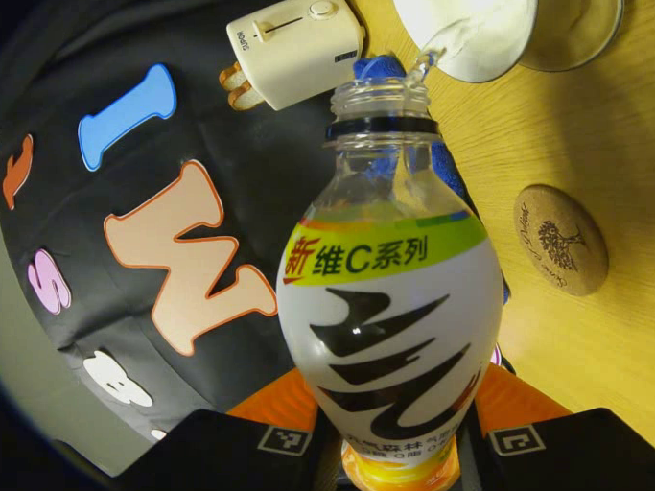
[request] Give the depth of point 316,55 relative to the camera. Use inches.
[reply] The camera sees point 316,55 at a depth of 15.5 inches.
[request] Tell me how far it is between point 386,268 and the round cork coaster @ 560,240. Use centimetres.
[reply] A string stretched from point 386,268 to the round cork coaster @ 560,240 would measure 23.0 centimetres.
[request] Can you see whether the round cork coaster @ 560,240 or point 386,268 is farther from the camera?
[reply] Checking the round cork coaster @ 560,240 against point 386,268, the farther from the camera turns out to be the round cork coaster @ 560,240.
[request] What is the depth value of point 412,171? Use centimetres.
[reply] The distance from the camera to point 412,171 is 8.8 centimetres.
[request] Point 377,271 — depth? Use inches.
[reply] Seen from the camera, point 377,271 lies at a depth of 2.8 inches.
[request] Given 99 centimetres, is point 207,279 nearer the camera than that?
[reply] yes
